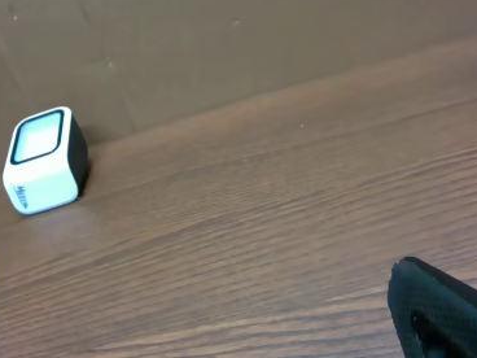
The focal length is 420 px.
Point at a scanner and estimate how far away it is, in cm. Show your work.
Location: (46, 162)
Edge pixels: (3, 175), (88, 147)
Apparent size = sqrt((88 - 3)^2 + (175 - 147)^2) = 89 px
Physical size ≈ 11.8 cm
Distance = focal length * physical size / apparent size = 420 * 11.8 / 89 = 55.7 cm
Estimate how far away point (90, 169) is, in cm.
60.3
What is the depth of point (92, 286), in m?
0.386
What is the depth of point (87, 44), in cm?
61.3
